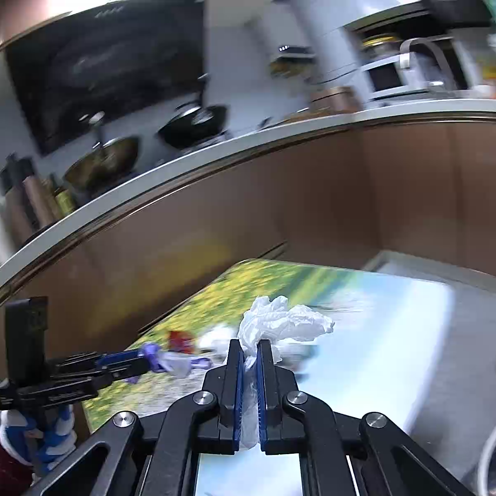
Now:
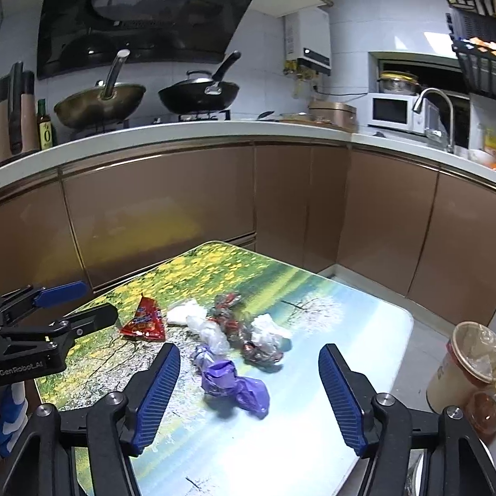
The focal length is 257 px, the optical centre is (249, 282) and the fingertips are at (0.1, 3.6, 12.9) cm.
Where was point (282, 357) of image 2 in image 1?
[306, 367]
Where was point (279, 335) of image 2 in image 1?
[301, 343]
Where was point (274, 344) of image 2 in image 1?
[296, 353]
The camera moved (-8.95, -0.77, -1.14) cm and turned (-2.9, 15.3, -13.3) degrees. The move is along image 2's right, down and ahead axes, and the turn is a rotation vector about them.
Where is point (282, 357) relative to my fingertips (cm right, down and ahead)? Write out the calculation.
In image 1: (306, 367)
Lens distortion: small
With the camera's turn undone = (306, 367) rotated by (2.9, -15.3, 13.3) degrees = (218, 354)
Parallax in x = 218 - 282 = -64 px
Pixels from centre = 218 - 249 = -31 px
Depth = (focal length × move right - pixels from centre × move ahead) / parallax = (257 × (-8.95) - (-31) × (-1.14)) / (-64) = (-2300.15 - 35.34) / (-64) = -2335.49 / (-64) = 36.5 cm
Right of the camera ≈ 4.9 cm
Down from the camera ≈ 11.2 cm
From the fingertips = (right, down, depth) - fingertips = (4.9, 11.2, 36.5) - (0.1, 3.6, 12.9) = (4.8, 7.6, 23.6) cm
Between the fingers? no
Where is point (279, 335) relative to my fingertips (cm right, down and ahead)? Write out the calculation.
In image 1: (301, 343)
Lens distortion: small
With the camera's turn undone = (301, 343) rotated by (2.9, -15.3, 13.3) degrees = (219, 331)
Parallax in x = 219 - 279 = -60 px
Pixels from centre = 219 - 249 = -30 px
Depth = (focal length × move right - pixels from centre × move ahead) / parallax = (257 × (-8.95) - (-30) × (-1.14)) / (-60) = (-2300.15 - 34.2) / (-60) = -2334.35 / (-60) = 38.9 cm
Right of the camera ≈ 4.7 cm
Down from the camera ≈ 8.2 cm
From the fingertips = (right, down, depth) - fingertips = (4.7, 8.2, 38.9) - (0.1, 3.6, 12.9) = (4.6, 4.6, 26.0) cm
Between the fingers? no
